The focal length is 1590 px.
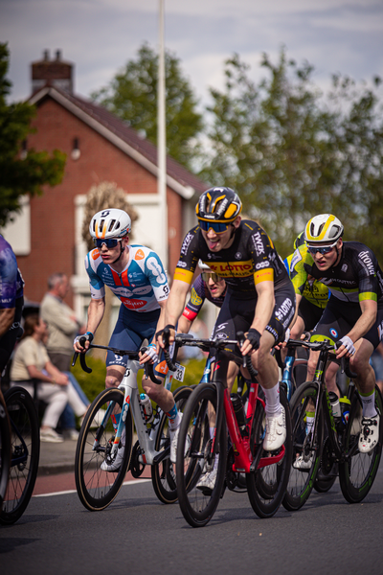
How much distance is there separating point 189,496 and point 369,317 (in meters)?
3.19

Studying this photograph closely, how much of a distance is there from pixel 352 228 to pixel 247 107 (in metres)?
6.11

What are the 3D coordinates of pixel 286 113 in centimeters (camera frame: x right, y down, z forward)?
(360, -656, 5991)

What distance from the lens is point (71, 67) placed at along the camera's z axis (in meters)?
76.6

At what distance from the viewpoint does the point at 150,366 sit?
11914 millimetres

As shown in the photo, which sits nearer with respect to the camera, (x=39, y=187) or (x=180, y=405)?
(x=180, y=405)

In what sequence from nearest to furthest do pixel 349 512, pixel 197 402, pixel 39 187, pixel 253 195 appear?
pixel 197 402, pixel 349 512, pixel 39 187, pixel 253 195

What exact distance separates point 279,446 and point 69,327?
12.9 metres

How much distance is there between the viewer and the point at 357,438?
14.3 m

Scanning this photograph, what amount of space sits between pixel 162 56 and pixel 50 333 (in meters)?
20.5

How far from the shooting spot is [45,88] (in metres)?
67.7

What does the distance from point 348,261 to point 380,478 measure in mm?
4683

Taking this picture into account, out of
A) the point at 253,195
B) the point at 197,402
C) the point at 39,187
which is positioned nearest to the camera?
the point at 197,402

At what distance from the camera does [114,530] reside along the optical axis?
11.1m

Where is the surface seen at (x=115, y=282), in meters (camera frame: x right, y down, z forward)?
(-0.66, -0.05, 13.82)

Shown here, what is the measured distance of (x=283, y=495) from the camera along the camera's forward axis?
12477 mm

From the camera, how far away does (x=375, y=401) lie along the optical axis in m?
14.6

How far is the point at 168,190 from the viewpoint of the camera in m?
66.8

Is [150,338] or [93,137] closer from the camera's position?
[150,338]

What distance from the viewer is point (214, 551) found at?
966 cm

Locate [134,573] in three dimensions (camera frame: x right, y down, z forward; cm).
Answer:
(-31, 155, 862)

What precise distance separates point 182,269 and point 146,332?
2647 mm

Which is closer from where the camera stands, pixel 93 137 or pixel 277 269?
pixel 277 269
